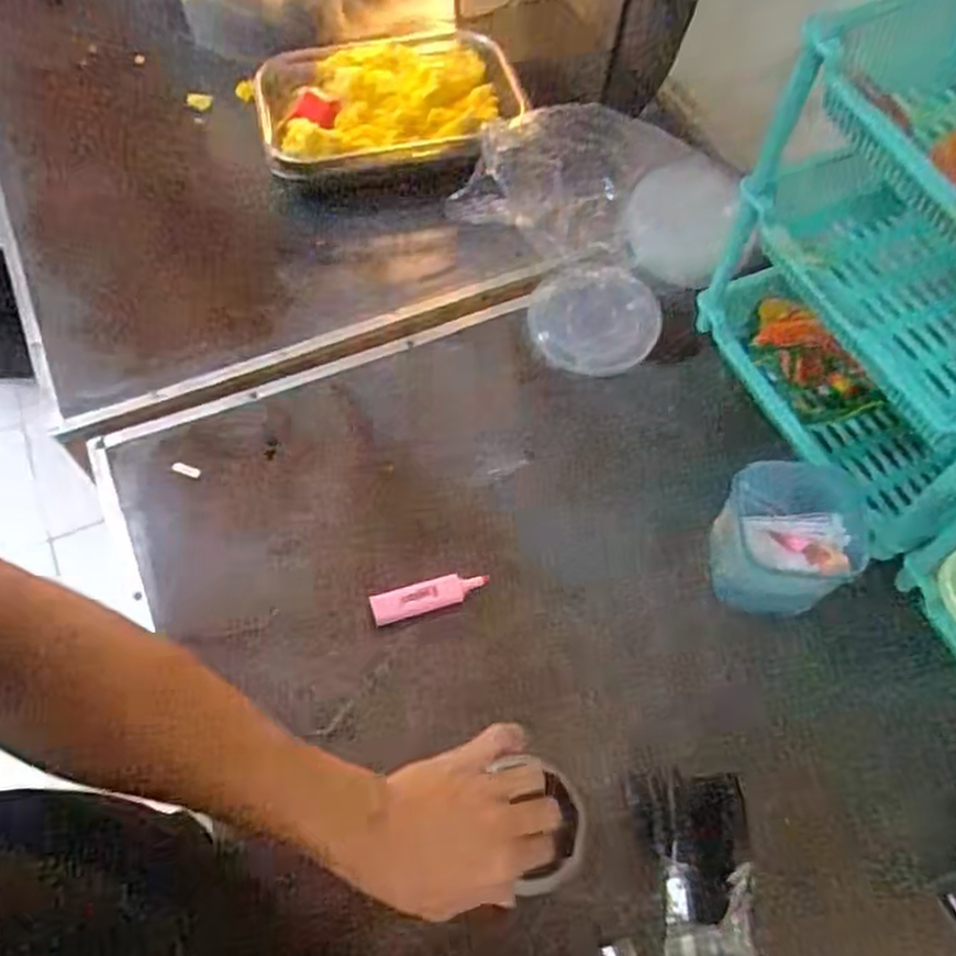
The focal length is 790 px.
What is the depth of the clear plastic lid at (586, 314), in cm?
82.2
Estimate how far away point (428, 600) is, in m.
0.666
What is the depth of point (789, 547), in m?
0.612
